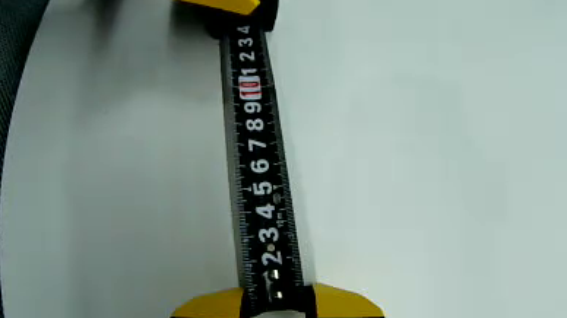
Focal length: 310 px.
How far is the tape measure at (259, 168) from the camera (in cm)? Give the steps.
Actual size ≈ 2.2 cm
Opposite edges: (232, 173), (285, 165)
Apparent size = sqrt((285 - 232)^2 + (173 - 165)^2) = 54 px
Distance from the camera = focal length * actual size / apparent size = 310 * 2.2 / 54 = 12.6 cm
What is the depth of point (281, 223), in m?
0.115
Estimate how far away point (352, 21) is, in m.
0.182
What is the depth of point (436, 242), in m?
0.133
